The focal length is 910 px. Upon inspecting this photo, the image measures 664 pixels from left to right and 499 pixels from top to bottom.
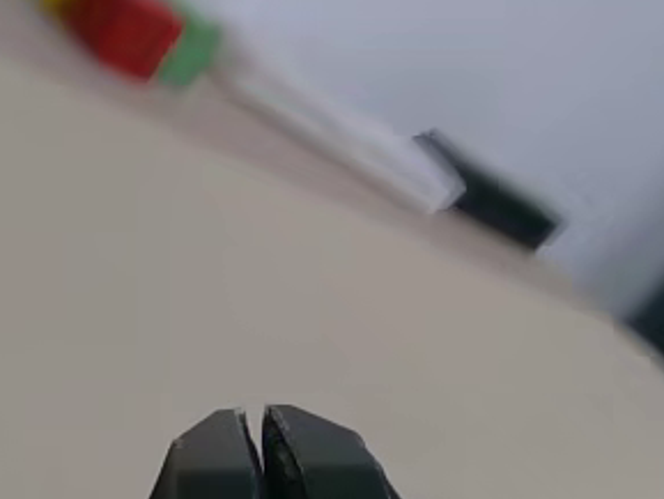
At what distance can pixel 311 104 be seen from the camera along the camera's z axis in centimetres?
61.7

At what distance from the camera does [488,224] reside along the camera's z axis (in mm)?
798

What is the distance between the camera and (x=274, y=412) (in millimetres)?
87

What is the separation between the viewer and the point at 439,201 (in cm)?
68.5

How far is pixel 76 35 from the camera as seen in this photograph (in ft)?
1.515

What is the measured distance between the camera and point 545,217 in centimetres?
82.4

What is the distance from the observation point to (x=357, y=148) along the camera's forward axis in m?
0.642

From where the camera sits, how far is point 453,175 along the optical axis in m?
0.751

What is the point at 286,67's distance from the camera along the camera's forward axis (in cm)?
61.3
